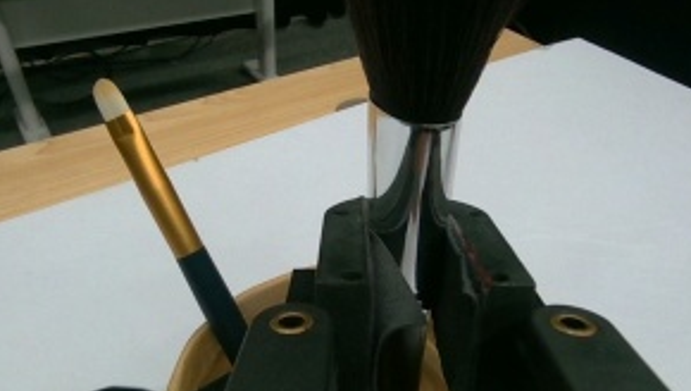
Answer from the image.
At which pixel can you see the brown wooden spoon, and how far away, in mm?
I can't see the brown wooden spoon here.
